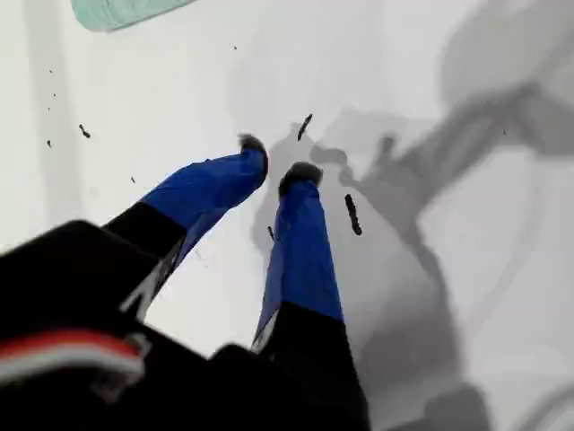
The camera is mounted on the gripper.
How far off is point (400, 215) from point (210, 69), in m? 0.109
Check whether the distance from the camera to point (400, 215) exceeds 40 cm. No
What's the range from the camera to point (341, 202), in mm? 181
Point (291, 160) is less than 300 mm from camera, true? Yes
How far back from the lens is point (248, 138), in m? 0.198
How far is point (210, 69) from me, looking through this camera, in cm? 20.4
